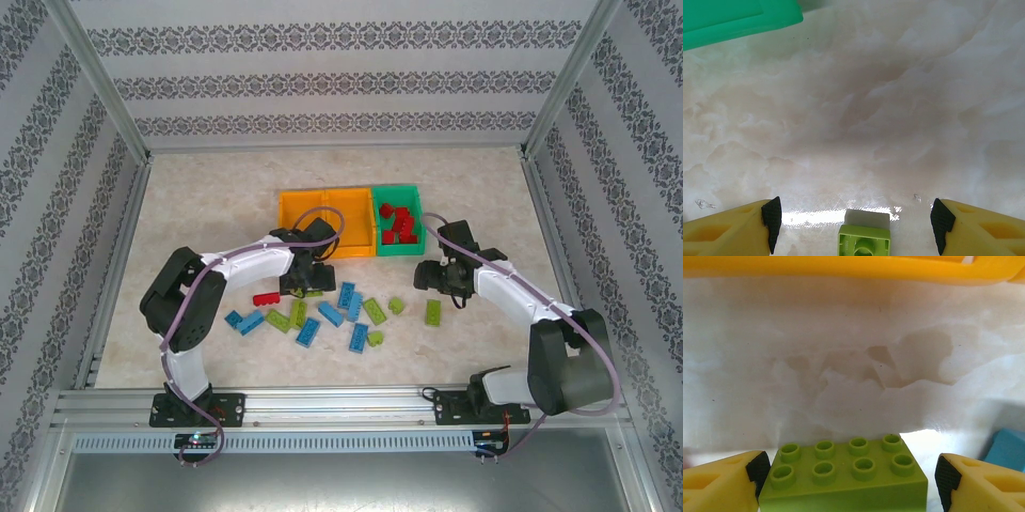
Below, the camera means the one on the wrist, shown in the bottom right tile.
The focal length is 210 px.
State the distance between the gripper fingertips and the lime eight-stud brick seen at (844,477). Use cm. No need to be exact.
About 1 centimeter from the lime eight-stud brick seen at (844,477).

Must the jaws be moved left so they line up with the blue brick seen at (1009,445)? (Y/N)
N.

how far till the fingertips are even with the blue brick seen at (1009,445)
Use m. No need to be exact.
Around 0.01 meters to go.

